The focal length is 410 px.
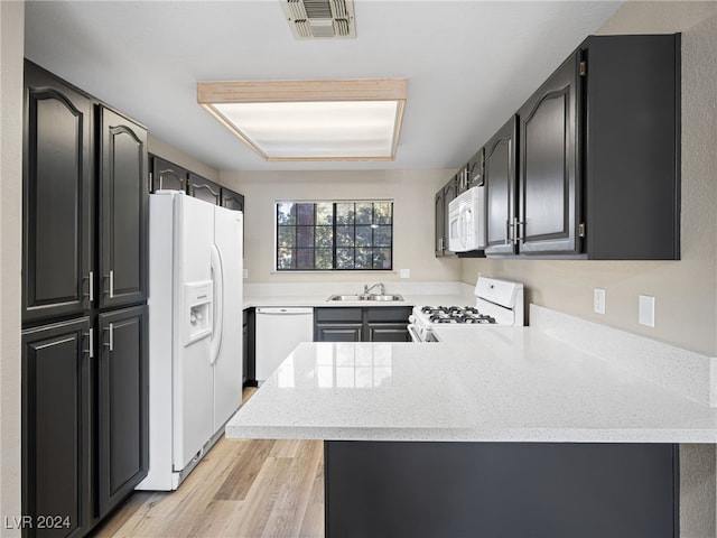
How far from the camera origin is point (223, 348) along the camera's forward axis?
9.66 feet

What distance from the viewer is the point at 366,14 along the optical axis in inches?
65.8

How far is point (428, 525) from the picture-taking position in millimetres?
1179

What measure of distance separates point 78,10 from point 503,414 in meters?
2.19

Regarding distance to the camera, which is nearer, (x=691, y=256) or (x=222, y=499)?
(x=691, y=256)

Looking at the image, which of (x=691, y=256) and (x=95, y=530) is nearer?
(x=691, y=256)

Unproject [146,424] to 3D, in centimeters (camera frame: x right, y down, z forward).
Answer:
(-118, 86, 227)

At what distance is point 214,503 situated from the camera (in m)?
2.23

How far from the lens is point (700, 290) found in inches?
48.1

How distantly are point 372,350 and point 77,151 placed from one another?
154 cm

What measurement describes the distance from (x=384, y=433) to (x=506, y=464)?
1.33 ft

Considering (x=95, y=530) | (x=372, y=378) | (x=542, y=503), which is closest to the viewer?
(x=542, y=503)

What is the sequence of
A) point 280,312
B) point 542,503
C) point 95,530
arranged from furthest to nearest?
point 280,312 > point 95,530 > point 542,503

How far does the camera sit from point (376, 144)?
3375 millimetres

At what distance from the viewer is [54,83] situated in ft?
5.24

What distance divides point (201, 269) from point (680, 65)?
8.08 feet

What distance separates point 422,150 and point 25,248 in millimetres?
3077

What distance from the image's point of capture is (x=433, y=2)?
5.29 ft

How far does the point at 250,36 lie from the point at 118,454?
2.09m

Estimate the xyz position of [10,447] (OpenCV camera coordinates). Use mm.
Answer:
(-1185, 608, 1395)

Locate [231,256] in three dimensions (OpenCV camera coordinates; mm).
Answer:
(-963, -98, 3102)

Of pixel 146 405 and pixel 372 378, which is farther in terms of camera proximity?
pixel 146 405

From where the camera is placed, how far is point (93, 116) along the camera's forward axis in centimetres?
185
